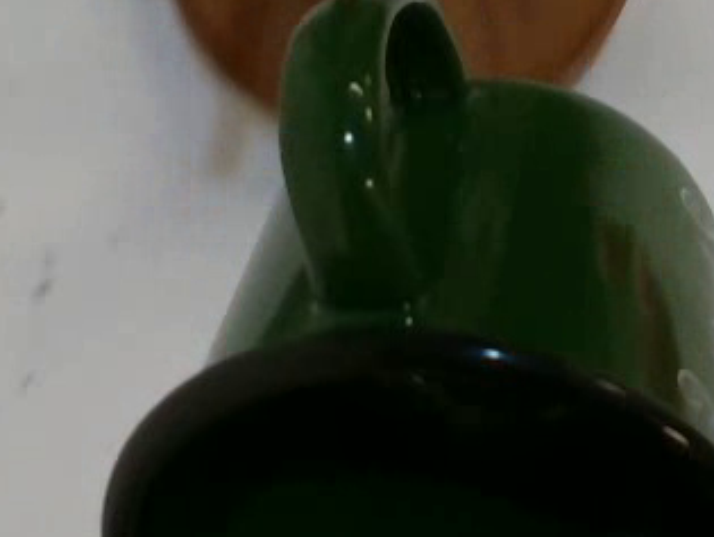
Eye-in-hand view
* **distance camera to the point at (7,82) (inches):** 17.6
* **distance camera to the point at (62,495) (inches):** 16.3
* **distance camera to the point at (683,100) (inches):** 15.6
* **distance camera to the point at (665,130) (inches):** 15.6
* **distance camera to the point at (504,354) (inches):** 5.5
